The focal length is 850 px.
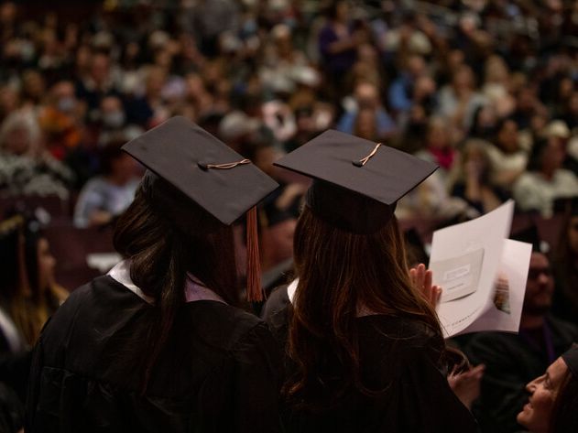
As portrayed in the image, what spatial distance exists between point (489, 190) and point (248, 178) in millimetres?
5717

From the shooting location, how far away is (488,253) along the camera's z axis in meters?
2.55

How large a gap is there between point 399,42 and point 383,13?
205 cm

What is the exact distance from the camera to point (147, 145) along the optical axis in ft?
6.74

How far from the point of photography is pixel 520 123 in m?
10.5

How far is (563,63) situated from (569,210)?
354 inches

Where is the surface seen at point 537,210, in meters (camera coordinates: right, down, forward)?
(2.20, -0.06, 7.55)

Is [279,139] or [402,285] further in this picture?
[279,139]

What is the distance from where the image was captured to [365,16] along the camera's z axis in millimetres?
13508

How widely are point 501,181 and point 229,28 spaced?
593 cm

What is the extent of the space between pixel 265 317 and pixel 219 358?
1.44 feet

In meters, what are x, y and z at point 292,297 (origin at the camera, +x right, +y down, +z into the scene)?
(0.01, 0.21, 2.25)

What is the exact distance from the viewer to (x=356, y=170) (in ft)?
7.27

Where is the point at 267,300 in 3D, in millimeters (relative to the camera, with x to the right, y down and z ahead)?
(-59, 234, 2373)

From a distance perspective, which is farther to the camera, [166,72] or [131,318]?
[166,72]

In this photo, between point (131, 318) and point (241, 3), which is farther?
point (241, 3)

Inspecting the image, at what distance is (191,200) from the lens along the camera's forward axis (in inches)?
77.0

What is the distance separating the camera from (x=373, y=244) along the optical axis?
2129mm

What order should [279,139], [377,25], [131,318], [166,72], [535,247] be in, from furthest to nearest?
[377,25], [166,72], [279,139], [535,247], [131,318]

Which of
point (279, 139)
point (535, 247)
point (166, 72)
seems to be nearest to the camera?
point (535, 247)

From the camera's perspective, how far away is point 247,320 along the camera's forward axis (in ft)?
6.32

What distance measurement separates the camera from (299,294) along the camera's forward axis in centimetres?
217

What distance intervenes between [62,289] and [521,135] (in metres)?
6.63
